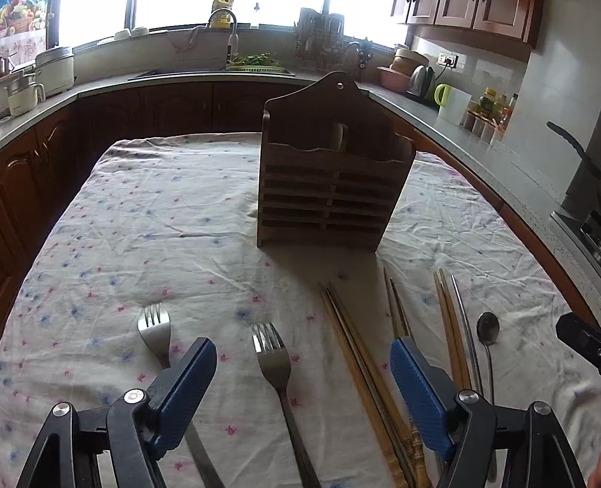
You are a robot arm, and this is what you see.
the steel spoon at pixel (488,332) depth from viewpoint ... 242 millimeters
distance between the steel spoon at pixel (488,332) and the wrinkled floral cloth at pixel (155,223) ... 401 millimeters
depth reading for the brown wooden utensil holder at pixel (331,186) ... 267 millimeters
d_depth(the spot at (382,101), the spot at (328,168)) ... 809 millimeters
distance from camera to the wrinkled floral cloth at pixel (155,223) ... 308 millimeters
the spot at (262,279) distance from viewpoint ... 269 millimeters
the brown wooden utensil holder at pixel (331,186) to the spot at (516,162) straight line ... 883 millimeters
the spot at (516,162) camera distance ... 730 millimeters
